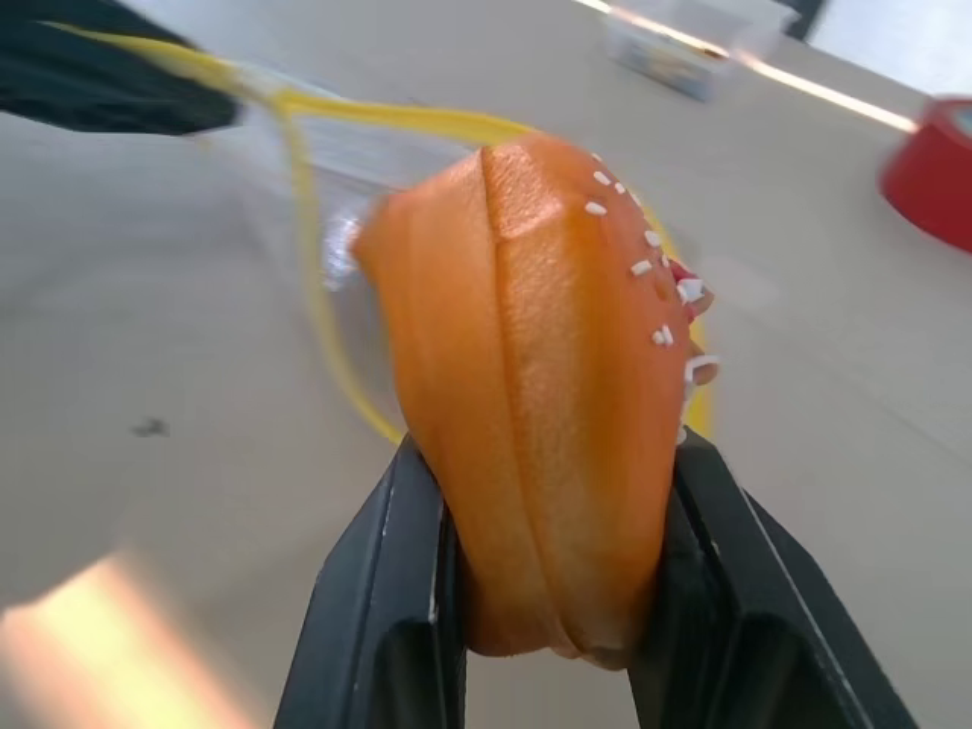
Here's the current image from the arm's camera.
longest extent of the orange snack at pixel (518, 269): 6.1 centimeters
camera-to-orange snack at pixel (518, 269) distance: 6.2 centimeters
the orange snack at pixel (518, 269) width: 3.1 centimeters
